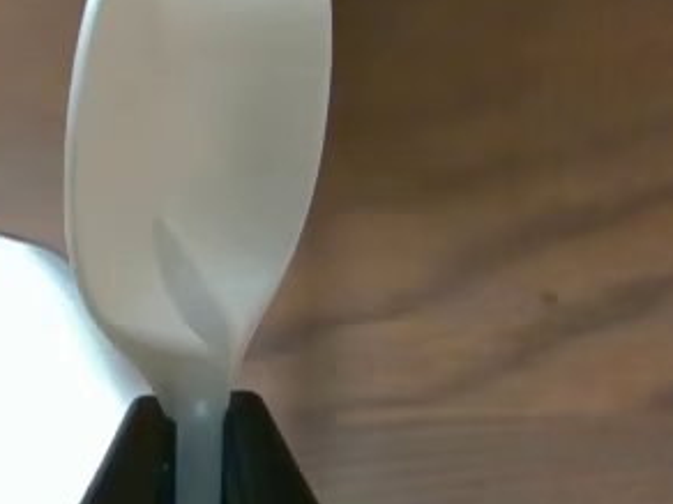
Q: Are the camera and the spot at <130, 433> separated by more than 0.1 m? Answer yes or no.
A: no
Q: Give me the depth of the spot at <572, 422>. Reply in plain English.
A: I'd say 0.191 m.
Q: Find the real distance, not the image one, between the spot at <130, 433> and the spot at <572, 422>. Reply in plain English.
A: About 0.136 m.
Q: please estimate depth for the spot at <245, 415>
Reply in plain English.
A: Looks like 0.086 m.
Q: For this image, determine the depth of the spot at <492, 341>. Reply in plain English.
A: 0.185 m or so.
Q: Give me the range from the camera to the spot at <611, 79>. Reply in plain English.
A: The spot at <611, 79> sits about 0.180 m away.
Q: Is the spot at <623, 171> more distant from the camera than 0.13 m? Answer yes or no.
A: yes
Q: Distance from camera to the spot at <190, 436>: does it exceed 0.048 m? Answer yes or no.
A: yes
